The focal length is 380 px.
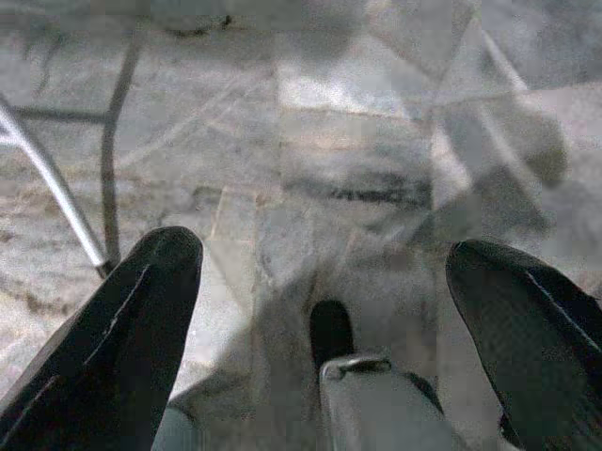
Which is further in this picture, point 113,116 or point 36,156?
point 113,116

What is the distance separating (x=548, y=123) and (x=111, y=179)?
786mm

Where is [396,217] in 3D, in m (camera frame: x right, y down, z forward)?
(0.160, -0.013, 0.659)

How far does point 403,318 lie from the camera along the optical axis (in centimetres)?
63.7

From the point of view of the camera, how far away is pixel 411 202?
66.1 cm

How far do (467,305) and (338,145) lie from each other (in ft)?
1.990

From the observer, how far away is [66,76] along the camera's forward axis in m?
0.712

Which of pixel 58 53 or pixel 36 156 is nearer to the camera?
pixel 36 156

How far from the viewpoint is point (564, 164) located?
66.6cm

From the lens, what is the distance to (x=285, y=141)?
26.82 inches

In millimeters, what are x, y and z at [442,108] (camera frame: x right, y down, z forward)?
(248, -209, 680)

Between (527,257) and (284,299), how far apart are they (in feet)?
1.915

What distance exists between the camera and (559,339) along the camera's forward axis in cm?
6.2

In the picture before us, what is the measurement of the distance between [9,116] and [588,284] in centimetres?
92.5

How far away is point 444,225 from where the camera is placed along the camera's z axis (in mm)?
655

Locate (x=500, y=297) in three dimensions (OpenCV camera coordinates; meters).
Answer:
(0.040, 0.015, 0.077)

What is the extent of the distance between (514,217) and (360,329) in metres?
0.328

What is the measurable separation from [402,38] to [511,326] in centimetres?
73.6

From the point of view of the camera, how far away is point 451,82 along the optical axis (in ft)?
2.248

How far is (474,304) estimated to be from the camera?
89mm
